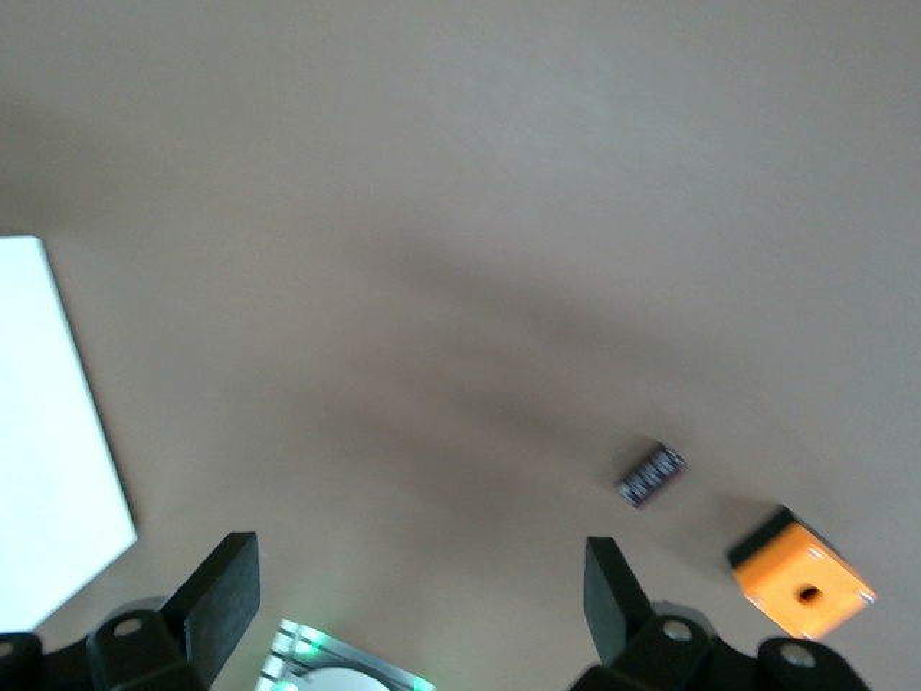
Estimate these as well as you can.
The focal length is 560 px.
How far sideways must you move the gripper to be aligned with the black block at (652,472), in millimeters?
=> 188 mm to the right.
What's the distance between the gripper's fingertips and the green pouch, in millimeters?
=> I don't see a green pouch.
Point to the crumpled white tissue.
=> I'd need a view that shows the crumpled white tissue, and this one doesn't.
